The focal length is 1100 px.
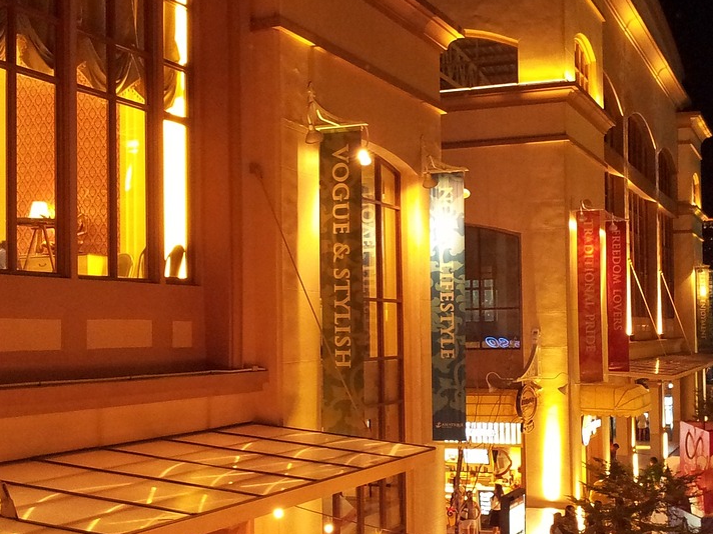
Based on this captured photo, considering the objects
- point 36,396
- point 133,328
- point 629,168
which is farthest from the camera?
point 629,168

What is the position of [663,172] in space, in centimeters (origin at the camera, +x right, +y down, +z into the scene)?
(1182, -364, 4215)

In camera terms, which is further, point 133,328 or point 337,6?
point 337,6

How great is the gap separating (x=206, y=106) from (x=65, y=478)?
536cm

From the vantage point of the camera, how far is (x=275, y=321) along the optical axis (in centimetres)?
1307

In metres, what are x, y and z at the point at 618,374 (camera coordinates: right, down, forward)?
(6.45, 2.65, 26.89)

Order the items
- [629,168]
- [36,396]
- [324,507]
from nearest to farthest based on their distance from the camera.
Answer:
[36,396]
[324,507]
[629,168]

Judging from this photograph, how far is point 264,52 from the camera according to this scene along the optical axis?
522 inches

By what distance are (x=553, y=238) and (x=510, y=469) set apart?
533 centimetres

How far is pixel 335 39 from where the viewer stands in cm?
1488

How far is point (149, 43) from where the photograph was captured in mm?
12258

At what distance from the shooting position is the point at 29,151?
1063 cm

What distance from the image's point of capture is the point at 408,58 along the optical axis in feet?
57.2

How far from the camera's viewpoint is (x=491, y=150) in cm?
2571

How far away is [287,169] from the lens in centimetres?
1342

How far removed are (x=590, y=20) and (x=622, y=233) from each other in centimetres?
567

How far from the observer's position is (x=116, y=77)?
38.5ft

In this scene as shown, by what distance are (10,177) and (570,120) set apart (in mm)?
17355

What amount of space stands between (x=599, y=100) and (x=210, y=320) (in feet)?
61.2

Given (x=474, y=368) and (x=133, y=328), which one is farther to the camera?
(x=474, y=368)

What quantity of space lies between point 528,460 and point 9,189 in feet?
55.4

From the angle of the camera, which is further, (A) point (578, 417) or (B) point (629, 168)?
(B) point (629, 168)

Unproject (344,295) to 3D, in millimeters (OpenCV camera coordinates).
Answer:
(-143, 360, 13847)
